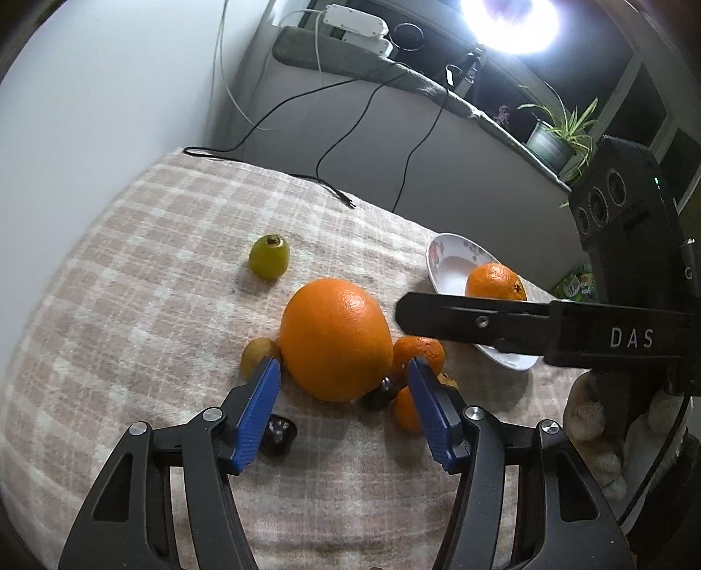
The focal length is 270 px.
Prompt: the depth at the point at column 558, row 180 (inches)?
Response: 20.6 in

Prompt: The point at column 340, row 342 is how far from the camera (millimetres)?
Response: 130 mm

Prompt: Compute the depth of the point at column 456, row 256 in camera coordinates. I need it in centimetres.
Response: 30.9 cm

